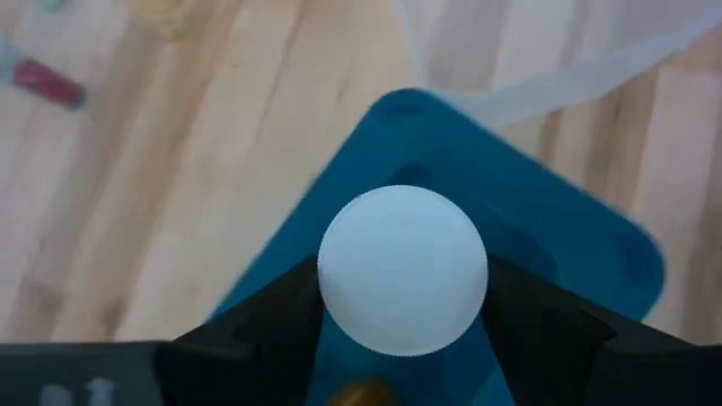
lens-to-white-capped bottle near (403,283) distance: 9.3cm.
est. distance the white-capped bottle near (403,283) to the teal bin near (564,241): 12.6cm.
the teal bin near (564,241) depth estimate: 18.1cm.
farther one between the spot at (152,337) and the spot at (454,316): The spot at (152,337).
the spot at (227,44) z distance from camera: 24.9cm.
